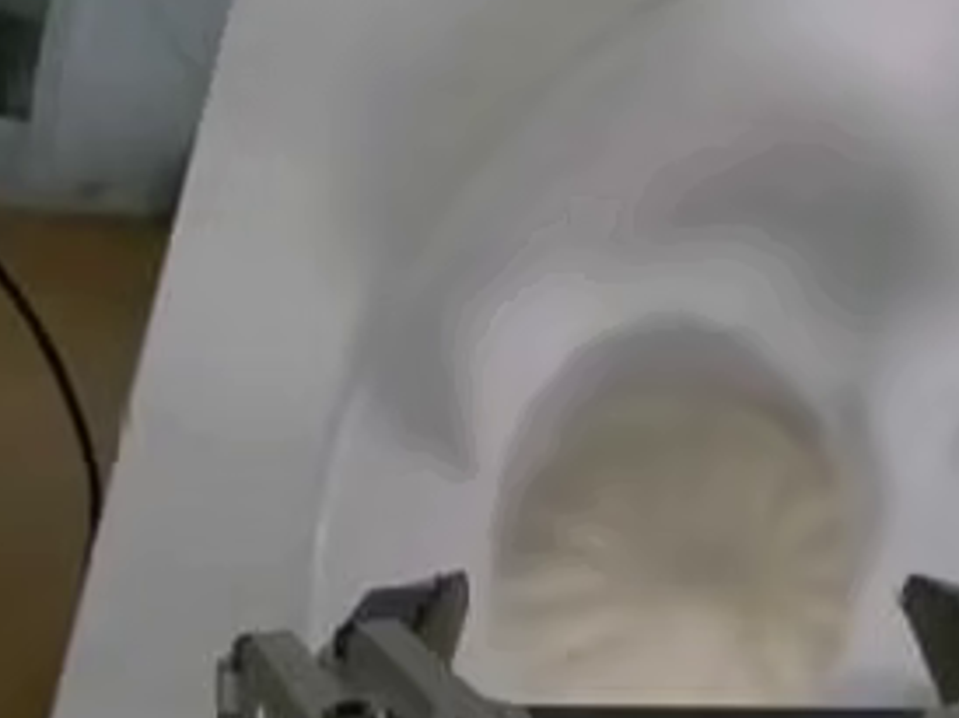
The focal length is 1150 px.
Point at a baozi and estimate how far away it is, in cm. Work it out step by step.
Position in the image: (677, 548)
Edge pixels: (501, 534), (855, 545)
Span in the image = sqrt((855 - 501)^2 + (545 - 534)^2) = 354 px
Physical span ≈ 7.5 cm
Depth = focal length * physical span / span in the image = 1150 * 7.5 / 354 = 24.4 cm
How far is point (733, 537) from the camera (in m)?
0.23
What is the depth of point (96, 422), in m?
0.96
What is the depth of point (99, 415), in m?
0.96
